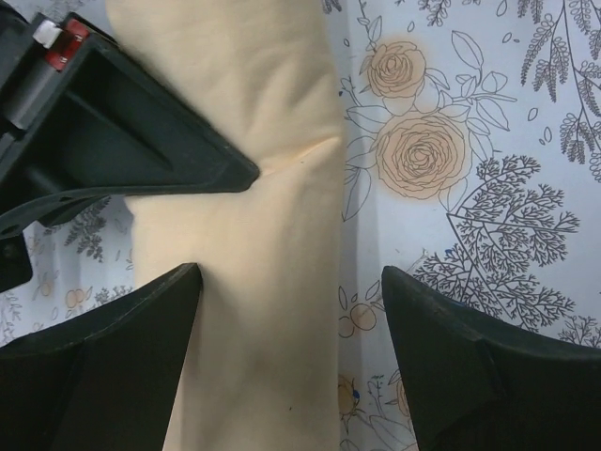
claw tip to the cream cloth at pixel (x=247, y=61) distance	8.4 centimetres.
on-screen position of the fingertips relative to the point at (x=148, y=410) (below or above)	Above.
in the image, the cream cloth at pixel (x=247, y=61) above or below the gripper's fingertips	Above.
